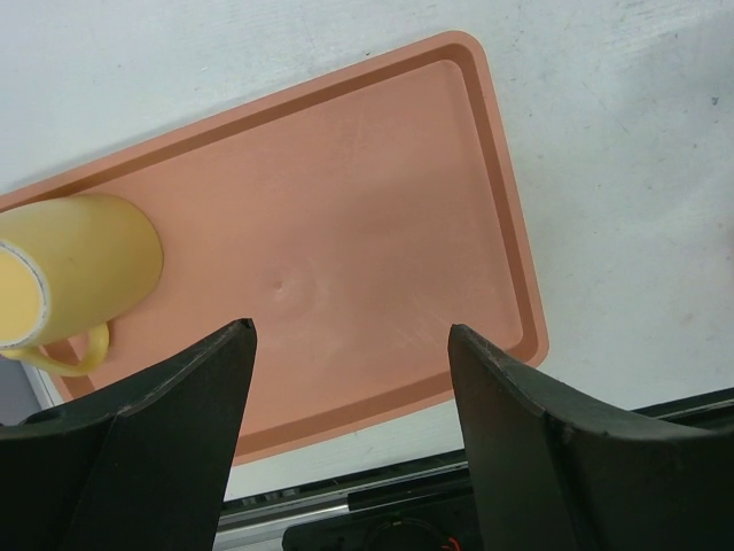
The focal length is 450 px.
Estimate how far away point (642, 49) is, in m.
0.297
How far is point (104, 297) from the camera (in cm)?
25.3
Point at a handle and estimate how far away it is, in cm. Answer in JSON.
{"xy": [98, 343], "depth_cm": 31.2}
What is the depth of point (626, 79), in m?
0.302
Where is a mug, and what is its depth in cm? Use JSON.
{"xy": [80, 255], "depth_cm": 23.4}
